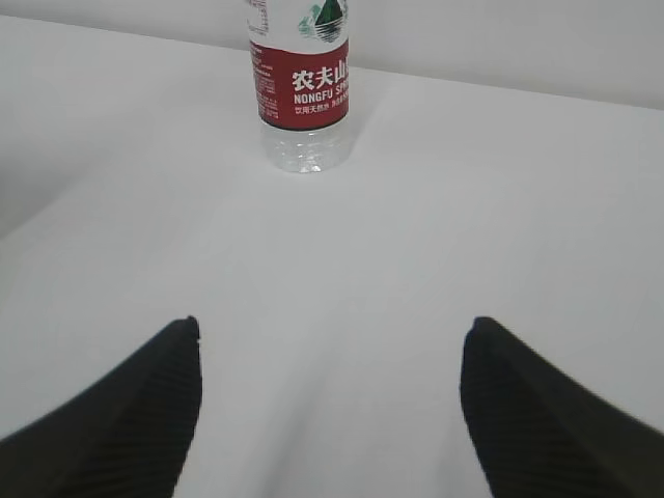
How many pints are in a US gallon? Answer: Eight pints.
Which one is closer to the lens, the bottle @ [302, 93] or the surface at [633, 131], in this image? Answer: the bottle @ [302, 93]
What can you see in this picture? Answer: A partly visible water bottle on a white surface, with two dark gripper fingers in the foreground.
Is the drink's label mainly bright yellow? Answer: No, it's mainly dark red.
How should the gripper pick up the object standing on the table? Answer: Close the fingers gently around its sides, without squeezing hard enough to crush it, and keep it upright.
